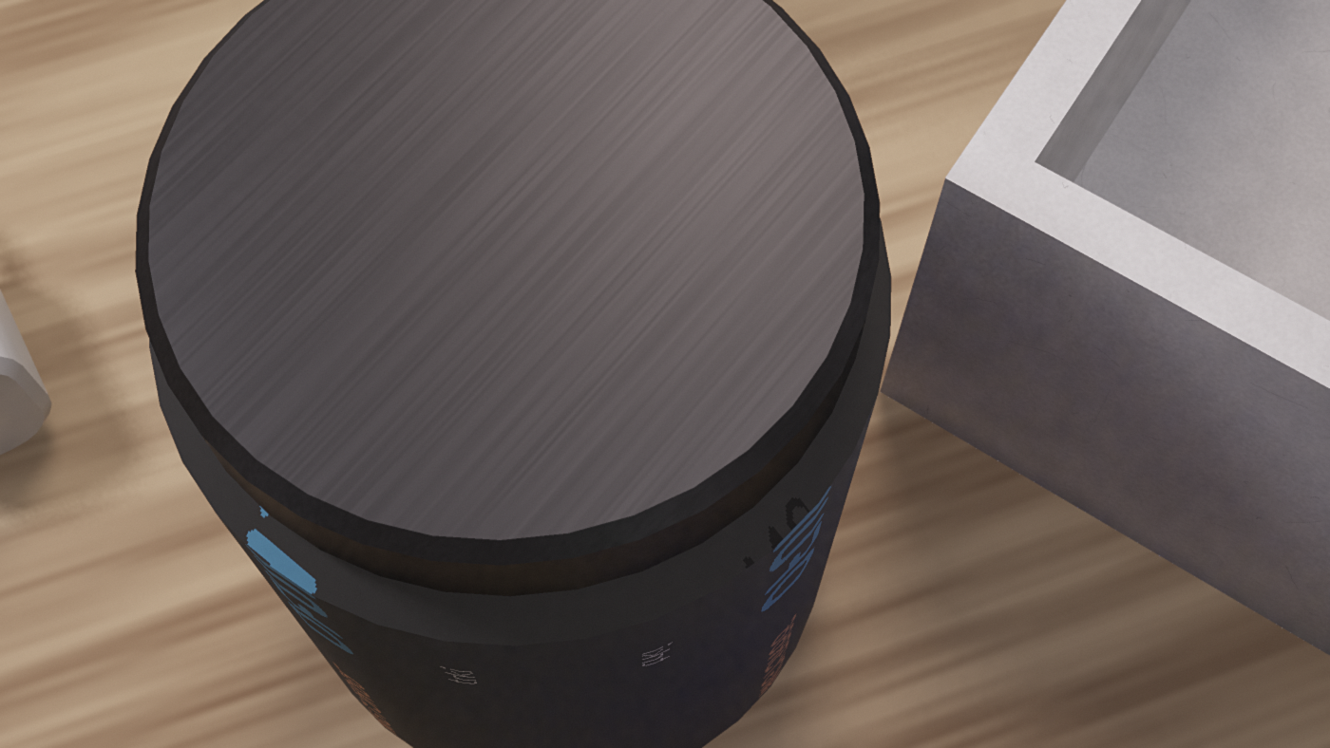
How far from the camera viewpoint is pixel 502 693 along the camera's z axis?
0.664 ft

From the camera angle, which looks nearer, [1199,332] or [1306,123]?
[1199,332]

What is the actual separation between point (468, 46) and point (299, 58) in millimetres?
19

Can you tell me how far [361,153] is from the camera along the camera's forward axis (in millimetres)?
182

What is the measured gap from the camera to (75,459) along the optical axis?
29.2cm

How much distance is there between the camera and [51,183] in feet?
1.032

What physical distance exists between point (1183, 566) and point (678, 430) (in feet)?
0.479

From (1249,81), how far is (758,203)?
179 millimetres

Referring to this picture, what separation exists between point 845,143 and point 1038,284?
6.5 centimetres

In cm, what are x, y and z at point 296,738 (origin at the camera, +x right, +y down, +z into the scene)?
(-6.1, 6.0, 27.2)

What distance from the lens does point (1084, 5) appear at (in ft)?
0.789

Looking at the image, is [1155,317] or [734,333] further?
[1155,317]

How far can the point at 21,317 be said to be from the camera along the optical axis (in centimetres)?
30.3

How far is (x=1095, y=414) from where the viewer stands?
0.846 ft

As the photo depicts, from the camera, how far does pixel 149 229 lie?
179 millimetres

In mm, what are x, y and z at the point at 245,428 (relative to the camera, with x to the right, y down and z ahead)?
(-43, 6, 169)

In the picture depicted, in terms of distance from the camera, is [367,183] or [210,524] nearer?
[367,183]

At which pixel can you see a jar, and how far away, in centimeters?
[522,347], 17.3 centimeters
